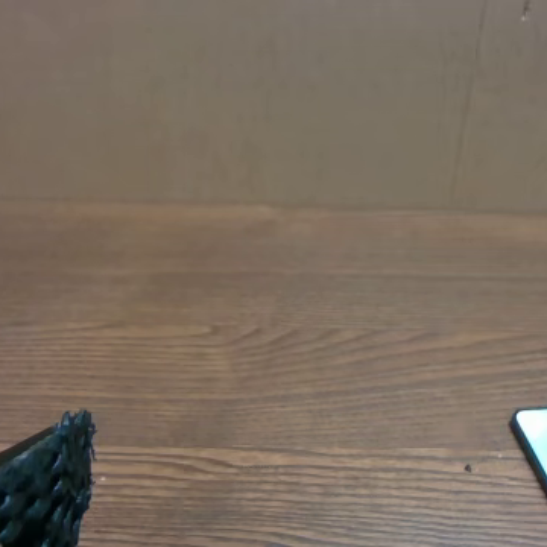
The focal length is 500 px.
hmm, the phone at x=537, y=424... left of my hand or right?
right
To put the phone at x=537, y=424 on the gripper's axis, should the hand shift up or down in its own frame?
down
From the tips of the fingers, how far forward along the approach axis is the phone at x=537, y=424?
168 mm
